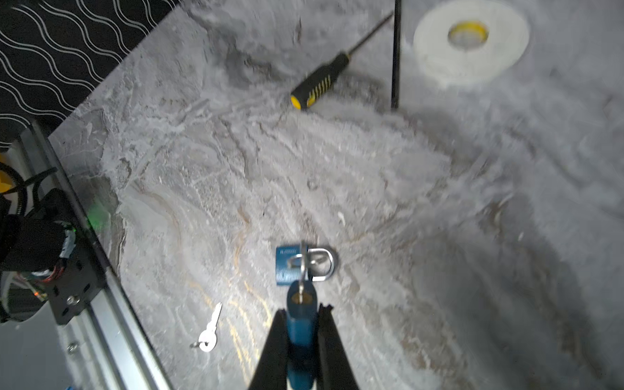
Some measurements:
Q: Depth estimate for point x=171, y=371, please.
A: 244 mm
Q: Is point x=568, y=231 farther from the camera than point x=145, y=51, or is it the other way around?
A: point x=145, y=51
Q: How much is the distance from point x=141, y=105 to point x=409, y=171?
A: 432 mm
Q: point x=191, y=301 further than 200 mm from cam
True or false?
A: true
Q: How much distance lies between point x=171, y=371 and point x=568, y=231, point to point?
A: 400 mm
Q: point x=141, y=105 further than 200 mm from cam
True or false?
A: true
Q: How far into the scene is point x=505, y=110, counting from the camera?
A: 257 mm
